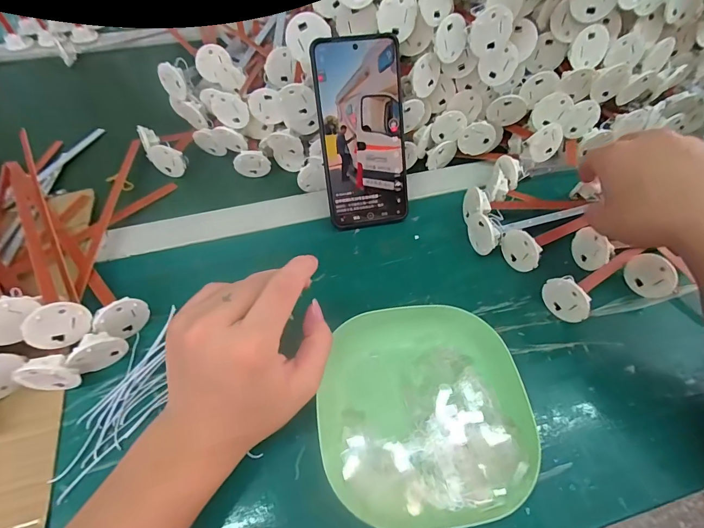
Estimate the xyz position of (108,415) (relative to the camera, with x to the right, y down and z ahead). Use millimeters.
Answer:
(-176, 110, 269)

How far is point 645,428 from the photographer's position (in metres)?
0.274

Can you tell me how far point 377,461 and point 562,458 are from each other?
13.2cm

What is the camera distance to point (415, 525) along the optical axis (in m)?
0.228

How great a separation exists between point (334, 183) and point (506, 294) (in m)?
0.186

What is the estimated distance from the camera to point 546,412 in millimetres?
281

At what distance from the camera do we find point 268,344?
0.208 m

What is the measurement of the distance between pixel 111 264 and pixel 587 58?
0.482 m

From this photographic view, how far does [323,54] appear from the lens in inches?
12.38

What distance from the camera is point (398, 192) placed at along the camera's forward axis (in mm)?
365

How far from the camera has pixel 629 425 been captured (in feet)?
0.906

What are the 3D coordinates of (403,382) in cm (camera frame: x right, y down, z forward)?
(3.9, 9.1, 28.7)

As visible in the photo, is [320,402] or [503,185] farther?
[503,185]

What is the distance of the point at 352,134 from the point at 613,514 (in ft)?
1.127

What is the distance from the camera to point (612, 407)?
28.5cm

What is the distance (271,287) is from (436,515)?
17.5cm

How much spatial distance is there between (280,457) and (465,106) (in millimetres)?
376

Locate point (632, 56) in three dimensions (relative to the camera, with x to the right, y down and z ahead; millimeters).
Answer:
(274, -203, 365)

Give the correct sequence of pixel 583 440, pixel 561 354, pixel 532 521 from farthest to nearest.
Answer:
pixel 561 354 > pixel 583 440 > pixel 532 521

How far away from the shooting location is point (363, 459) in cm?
25.2

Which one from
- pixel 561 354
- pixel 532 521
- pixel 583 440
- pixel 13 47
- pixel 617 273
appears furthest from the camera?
pixel 13 47

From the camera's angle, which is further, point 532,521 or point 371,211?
point 371,211

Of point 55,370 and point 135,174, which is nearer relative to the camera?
point 55,370
